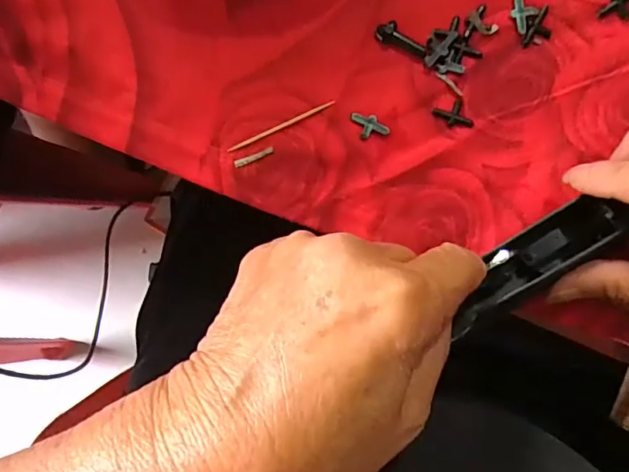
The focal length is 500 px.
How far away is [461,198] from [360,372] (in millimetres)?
142

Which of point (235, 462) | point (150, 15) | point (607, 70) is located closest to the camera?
point (235, 462)

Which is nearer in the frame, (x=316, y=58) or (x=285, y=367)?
(x=285, y=367)

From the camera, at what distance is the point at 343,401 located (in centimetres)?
14.7

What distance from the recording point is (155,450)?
0.489 feet

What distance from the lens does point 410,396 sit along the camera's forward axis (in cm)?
17.0

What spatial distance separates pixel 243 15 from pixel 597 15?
0.184m

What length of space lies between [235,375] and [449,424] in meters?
0.135

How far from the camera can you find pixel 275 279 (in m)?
0.169

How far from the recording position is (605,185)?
0.214 m

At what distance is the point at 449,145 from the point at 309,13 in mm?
104

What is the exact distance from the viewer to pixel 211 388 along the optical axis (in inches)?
6.10

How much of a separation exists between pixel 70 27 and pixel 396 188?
206 mm

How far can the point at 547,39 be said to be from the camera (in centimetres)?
25.5

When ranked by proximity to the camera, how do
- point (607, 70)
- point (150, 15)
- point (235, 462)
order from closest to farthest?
1. point (235, 462)
2. point (607, 70)
3. point (150, 15)

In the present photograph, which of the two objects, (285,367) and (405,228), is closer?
(285,367)

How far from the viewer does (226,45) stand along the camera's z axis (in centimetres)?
27.6

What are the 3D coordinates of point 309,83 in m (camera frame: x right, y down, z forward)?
(-0.003, -0.083, 0.270)

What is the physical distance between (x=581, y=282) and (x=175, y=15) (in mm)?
251

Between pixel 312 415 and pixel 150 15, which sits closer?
pixel 312 415

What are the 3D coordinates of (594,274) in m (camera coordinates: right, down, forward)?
(0.125, 0.017, 0.223)

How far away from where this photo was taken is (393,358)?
0.490 ft

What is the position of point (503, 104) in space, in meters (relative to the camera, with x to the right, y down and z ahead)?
(0.097, -0.068, 0.258)
